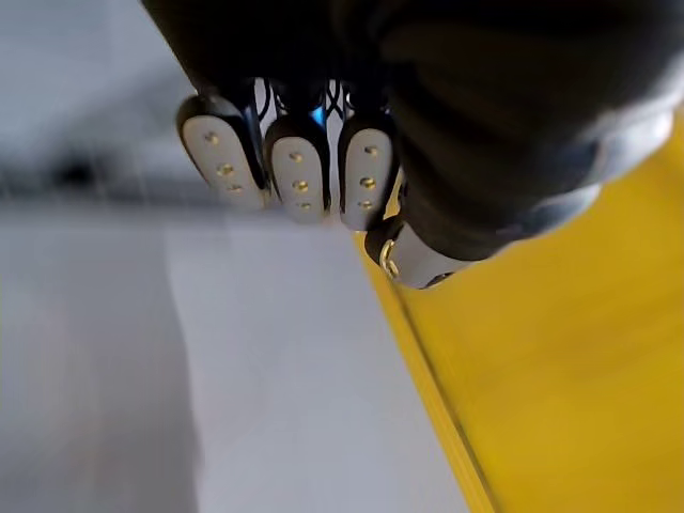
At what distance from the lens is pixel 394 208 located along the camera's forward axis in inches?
4.13

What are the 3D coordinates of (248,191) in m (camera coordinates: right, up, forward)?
(-0.029, 0.021, 0.090)

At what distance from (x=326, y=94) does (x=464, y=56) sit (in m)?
0.04

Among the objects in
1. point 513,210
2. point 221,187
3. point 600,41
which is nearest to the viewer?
point 600,41

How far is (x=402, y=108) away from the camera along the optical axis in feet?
0.18

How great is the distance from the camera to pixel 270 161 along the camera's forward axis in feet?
0.28

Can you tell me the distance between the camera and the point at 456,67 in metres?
0.04

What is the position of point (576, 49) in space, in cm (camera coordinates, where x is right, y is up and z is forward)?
(2.6, 2.5, 3.7)

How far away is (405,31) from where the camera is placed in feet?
0.14

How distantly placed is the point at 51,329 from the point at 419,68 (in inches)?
12.56

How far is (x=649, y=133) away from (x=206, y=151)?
85 millimetres

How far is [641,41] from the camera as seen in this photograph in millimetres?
36

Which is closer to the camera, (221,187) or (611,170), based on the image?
(611,170)

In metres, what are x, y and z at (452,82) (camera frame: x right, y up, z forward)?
(0.014, 0.026, 0.045)

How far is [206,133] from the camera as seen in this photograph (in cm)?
7.5

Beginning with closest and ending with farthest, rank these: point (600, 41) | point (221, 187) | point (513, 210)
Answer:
point (600, 41) → point (513, 210) → point (221, 187)

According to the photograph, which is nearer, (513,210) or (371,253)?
(513,210)

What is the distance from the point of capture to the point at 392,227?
3.78 inches

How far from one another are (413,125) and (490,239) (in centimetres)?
2.7

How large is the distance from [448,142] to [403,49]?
0.01 m

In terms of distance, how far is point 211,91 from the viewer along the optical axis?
0.217ft
